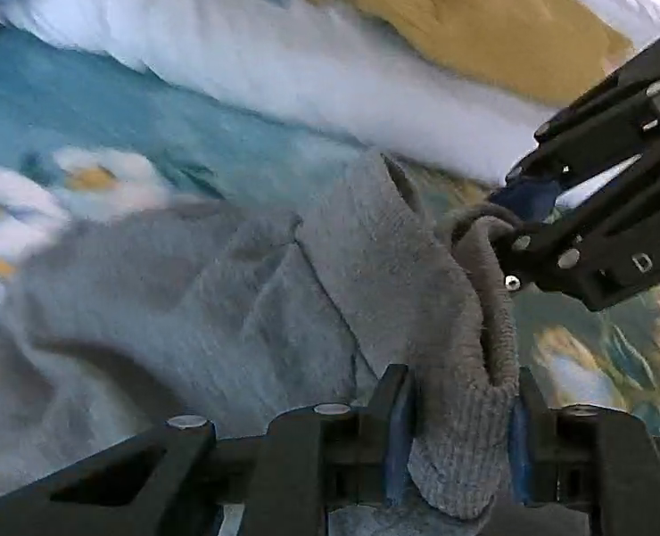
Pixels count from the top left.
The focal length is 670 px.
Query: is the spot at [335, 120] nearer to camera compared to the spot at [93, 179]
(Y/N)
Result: N.
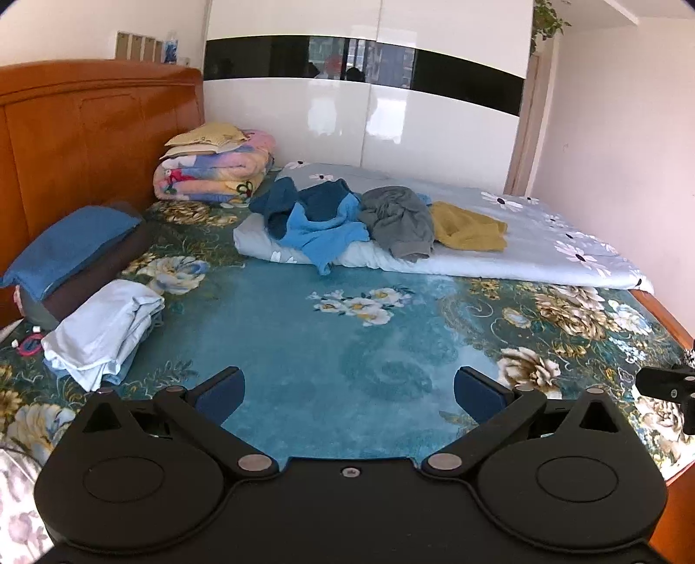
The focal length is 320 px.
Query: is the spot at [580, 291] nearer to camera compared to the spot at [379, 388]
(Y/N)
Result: N.
